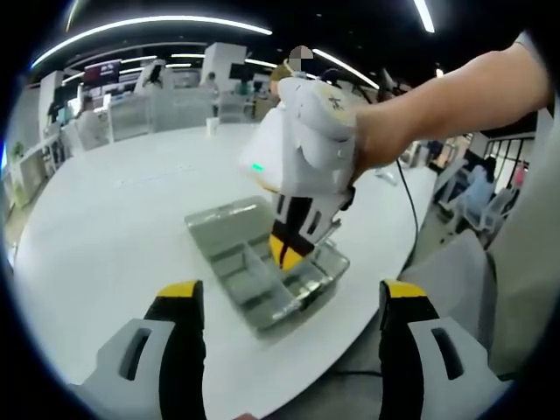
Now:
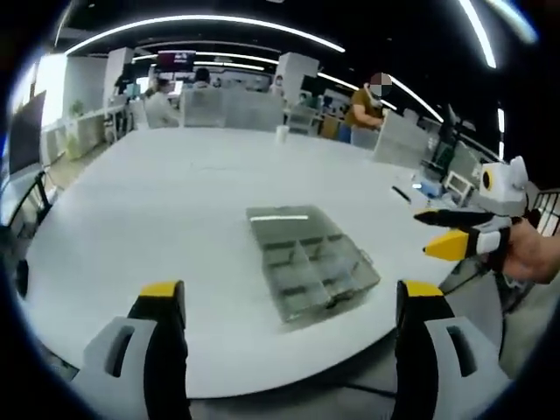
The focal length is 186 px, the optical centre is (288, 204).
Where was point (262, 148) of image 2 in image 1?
[194, 145]
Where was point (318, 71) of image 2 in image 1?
[245, 57]
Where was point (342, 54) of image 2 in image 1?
[269, 37]
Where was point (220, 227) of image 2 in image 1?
[161, 247]
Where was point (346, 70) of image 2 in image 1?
[274, 52]
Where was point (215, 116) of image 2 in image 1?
[144, 123]
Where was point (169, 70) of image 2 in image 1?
[97, 85]
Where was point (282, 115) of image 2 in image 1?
[211, 107]
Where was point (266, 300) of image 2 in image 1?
[230, 318]
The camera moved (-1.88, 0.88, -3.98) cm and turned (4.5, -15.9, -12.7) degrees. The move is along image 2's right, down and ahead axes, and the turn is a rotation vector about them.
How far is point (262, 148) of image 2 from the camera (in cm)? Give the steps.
Same point in image 1: (194, 145)
Lens distortion: too large to triangulate
Depth ≈ 81.8 cm
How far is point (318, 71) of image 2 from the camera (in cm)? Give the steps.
Same point in image 1: (245, 57)
Lens distortion: too large to triangulate
Depth ≈ 430.0 cm
